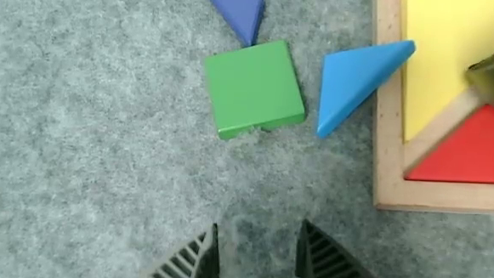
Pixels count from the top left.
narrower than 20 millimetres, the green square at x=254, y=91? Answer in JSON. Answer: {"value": false}
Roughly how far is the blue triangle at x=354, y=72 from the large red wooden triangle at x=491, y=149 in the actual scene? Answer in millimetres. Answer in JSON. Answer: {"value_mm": 57}
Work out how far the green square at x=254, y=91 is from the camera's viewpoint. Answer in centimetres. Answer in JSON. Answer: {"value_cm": 15.4}
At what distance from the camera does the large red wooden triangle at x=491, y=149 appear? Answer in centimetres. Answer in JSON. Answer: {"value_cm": 14.2}
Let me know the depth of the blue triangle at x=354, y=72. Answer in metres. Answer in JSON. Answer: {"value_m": 0.147}
